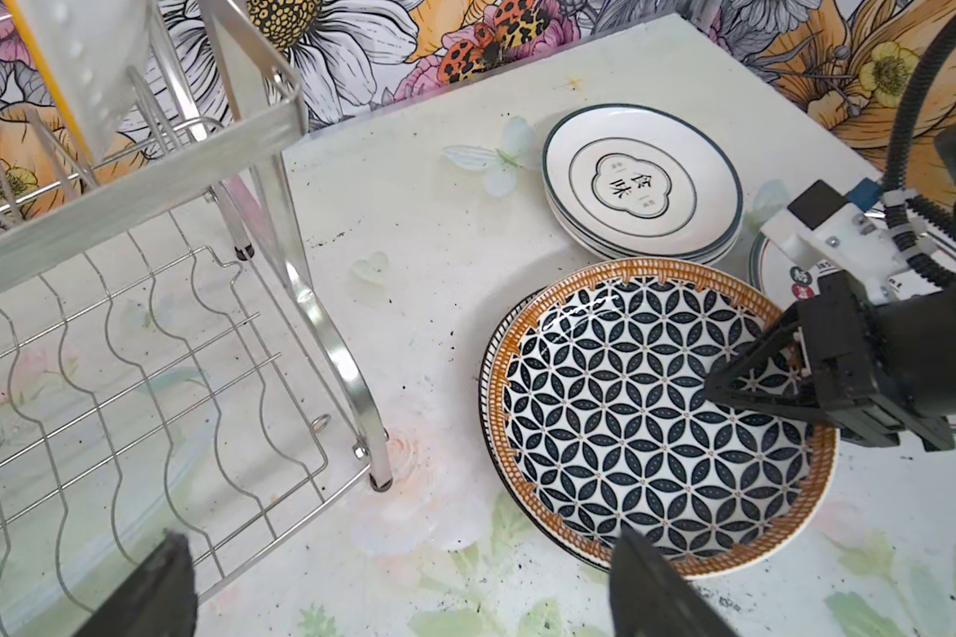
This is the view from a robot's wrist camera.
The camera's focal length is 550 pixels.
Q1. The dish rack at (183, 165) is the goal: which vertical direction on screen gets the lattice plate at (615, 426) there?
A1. up

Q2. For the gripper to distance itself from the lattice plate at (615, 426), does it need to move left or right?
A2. left

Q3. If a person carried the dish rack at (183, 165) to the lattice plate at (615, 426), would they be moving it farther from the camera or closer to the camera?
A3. farther

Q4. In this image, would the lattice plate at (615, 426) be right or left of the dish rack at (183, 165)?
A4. right

